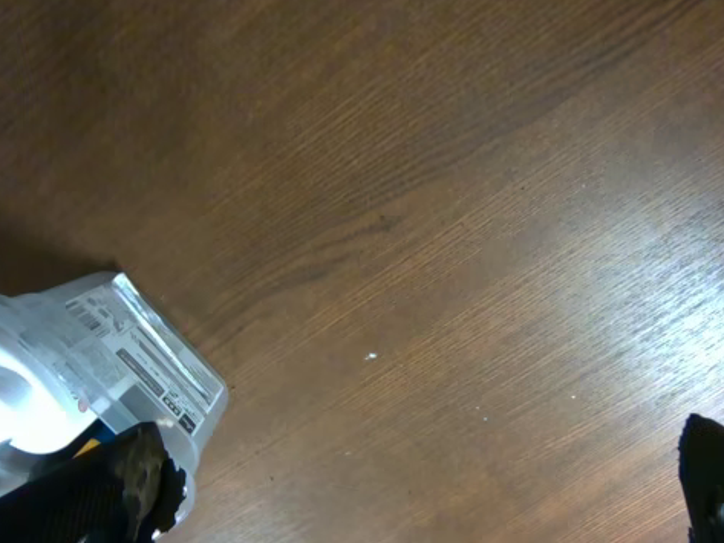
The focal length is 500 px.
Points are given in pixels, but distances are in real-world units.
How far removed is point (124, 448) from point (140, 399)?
0.186m

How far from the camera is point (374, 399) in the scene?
0.324 m

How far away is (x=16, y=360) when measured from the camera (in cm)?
21.7

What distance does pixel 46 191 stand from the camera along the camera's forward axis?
0.302m

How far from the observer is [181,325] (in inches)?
12.57

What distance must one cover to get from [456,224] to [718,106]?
0.163m

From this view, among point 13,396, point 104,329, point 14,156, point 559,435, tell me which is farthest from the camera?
point 559,435

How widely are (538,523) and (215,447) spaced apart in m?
0.231

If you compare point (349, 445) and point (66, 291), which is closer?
point (66, 291)

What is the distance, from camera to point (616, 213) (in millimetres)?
283

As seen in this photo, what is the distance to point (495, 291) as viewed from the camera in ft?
0.985

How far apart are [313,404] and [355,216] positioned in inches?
5.01

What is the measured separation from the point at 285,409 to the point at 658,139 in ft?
0.926

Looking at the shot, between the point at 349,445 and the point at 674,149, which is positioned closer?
the point at 674,149

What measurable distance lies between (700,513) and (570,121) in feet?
0.774

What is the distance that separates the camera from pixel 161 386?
0.275 metres

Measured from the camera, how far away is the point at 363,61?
0.272 metres

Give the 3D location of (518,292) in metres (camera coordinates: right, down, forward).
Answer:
(0.097, 0.013, 0.299)

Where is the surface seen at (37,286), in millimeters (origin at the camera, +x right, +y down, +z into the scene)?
(-196, 9, 318)

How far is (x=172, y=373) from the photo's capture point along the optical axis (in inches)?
11.42

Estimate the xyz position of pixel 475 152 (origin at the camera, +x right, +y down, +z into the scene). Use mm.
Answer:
(65, -68, 280)

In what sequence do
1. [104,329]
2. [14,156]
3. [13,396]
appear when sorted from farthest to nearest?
1. [14,156]
2. [104,329]
3. [13,396]
